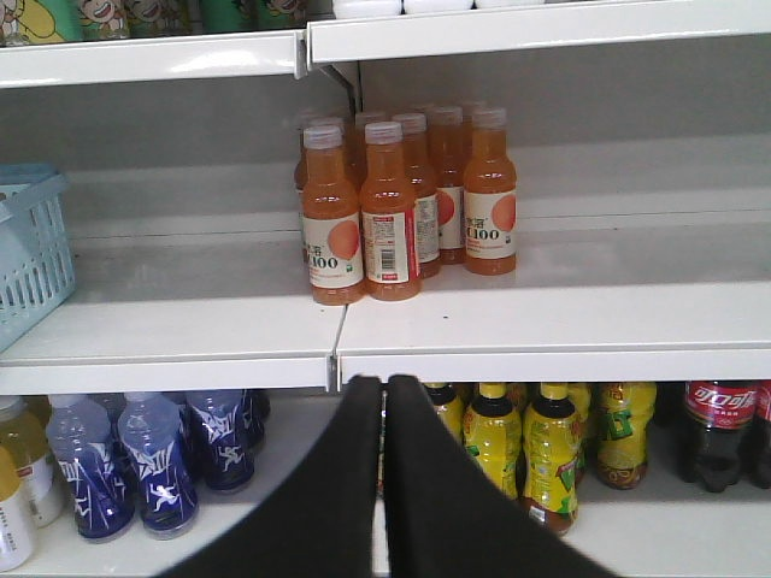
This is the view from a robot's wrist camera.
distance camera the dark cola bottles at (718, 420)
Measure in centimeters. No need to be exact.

72

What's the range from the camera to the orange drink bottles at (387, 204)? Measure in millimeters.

640

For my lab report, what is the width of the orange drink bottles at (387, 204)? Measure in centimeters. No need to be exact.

6

